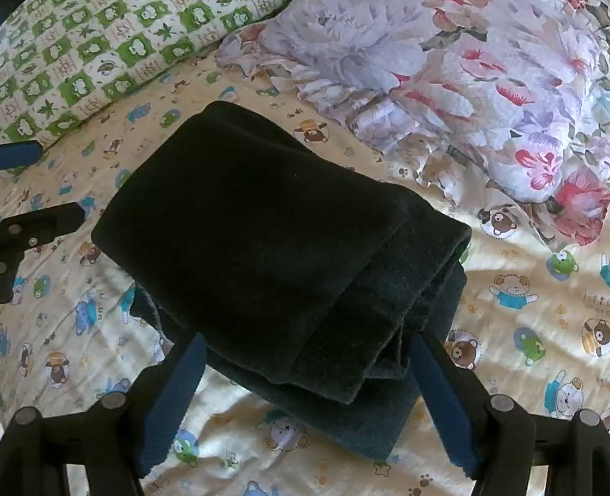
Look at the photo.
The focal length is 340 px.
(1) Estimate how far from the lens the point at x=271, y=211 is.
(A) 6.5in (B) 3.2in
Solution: A
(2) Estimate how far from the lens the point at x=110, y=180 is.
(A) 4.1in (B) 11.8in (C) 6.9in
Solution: B
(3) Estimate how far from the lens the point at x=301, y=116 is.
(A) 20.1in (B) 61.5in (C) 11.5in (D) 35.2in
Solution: C
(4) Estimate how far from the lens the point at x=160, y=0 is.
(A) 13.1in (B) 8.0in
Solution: A
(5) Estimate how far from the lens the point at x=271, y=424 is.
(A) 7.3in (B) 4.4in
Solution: A
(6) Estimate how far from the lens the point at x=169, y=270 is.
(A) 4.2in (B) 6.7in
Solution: B
